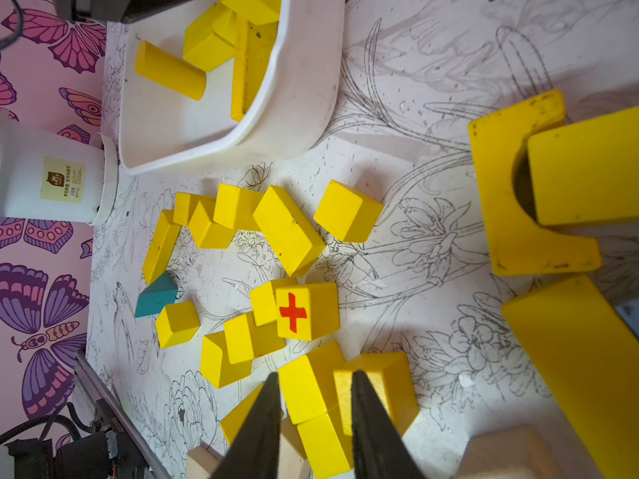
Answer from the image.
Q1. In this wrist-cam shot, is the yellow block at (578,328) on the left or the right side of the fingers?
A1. Right.

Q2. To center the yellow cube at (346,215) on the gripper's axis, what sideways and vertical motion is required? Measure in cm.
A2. Right 1.6 centimeters, up 3.1 centimeters.

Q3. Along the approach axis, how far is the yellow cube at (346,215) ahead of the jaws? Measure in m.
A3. ~0.073 meters.

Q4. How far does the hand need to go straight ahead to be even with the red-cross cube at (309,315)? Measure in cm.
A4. ~5.6 centimeters.

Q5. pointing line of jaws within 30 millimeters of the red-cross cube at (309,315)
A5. Yep.

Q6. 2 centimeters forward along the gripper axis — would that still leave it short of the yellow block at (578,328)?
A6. Nope.

